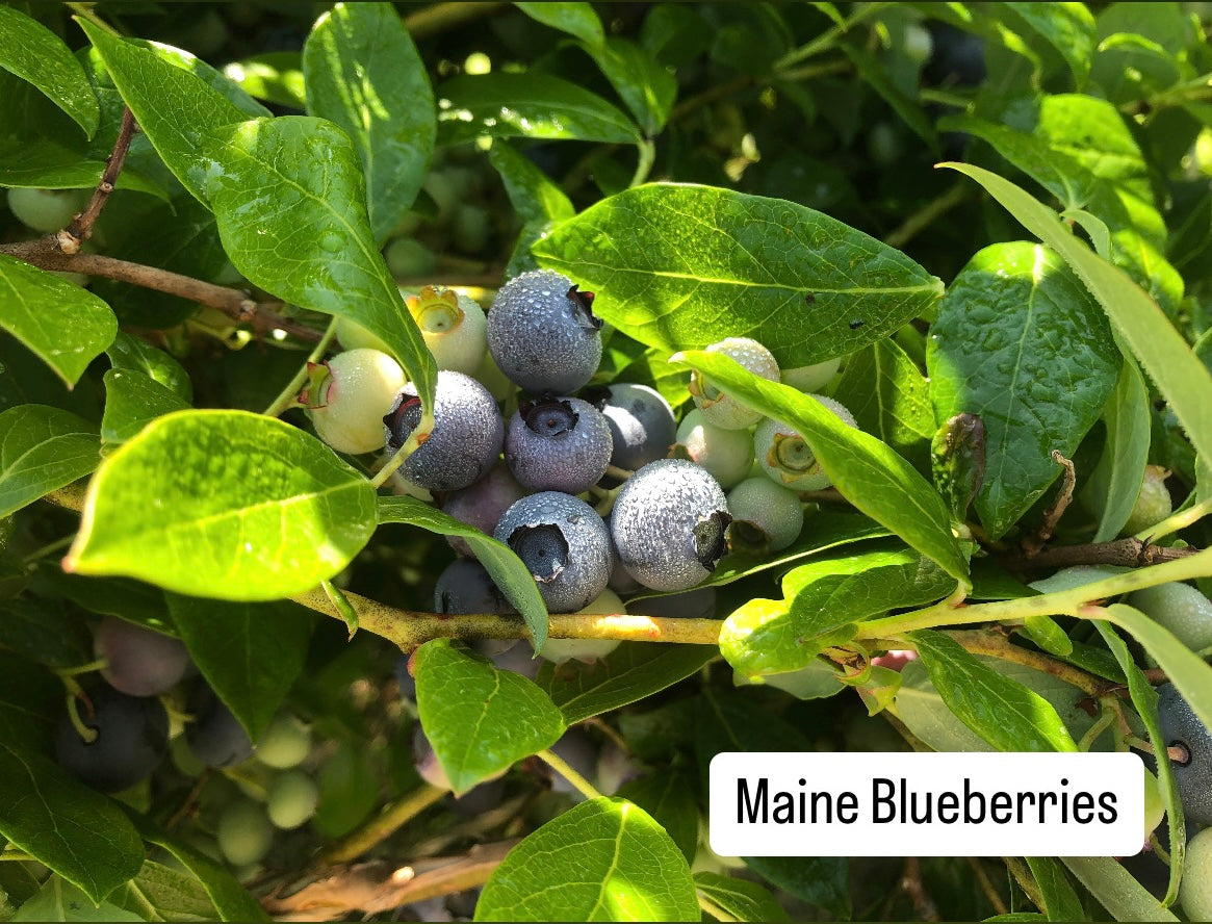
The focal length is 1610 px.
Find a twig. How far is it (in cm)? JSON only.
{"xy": [102, 187], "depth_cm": 18.8}
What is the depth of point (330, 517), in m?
0.157
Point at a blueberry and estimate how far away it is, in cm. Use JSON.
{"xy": [670, 524], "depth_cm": 18.4}
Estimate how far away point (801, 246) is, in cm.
19.3
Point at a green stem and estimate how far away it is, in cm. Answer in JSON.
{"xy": [301, 376], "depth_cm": 19.5}
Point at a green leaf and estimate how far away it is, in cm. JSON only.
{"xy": [737, 271], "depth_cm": 19.4}
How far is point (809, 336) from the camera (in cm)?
19.3
